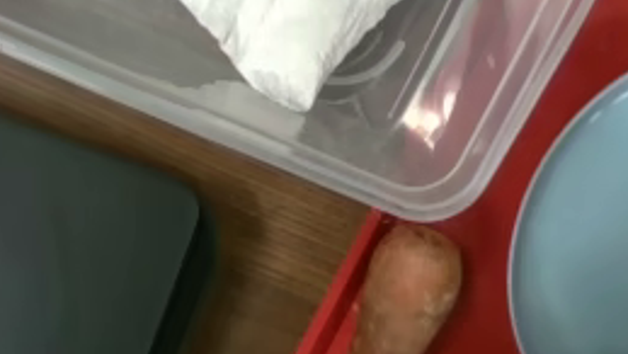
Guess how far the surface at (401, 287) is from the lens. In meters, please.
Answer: 0.300
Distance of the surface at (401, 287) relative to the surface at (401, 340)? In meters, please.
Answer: 0.023
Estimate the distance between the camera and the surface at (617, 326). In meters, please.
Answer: 0.338
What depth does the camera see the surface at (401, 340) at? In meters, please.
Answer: 0.307
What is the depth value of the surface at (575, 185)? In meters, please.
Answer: 0.324
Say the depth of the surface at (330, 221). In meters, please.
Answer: 0.330
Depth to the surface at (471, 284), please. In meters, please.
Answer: 0.338
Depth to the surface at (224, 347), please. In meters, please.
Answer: 0.340
